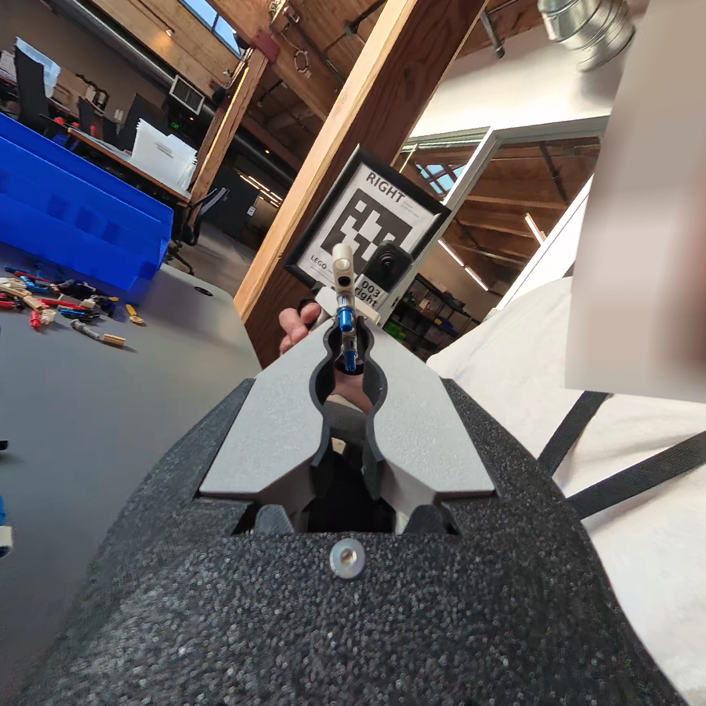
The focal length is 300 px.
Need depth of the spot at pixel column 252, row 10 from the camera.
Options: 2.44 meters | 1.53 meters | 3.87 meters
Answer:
3.87 meters
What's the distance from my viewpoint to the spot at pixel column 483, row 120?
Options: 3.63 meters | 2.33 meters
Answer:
2.33 meters
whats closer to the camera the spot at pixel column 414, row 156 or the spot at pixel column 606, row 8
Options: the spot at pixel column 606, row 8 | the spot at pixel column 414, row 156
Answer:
the spot at pixel column 606, row 8
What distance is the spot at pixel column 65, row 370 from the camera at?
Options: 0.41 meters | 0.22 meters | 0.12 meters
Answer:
0.22 meters
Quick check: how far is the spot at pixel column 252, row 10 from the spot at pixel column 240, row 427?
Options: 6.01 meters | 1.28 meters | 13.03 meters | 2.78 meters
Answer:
6.01 meters
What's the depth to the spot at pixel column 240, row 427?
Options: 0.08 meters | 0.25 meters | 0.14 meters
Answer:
0.08 meters
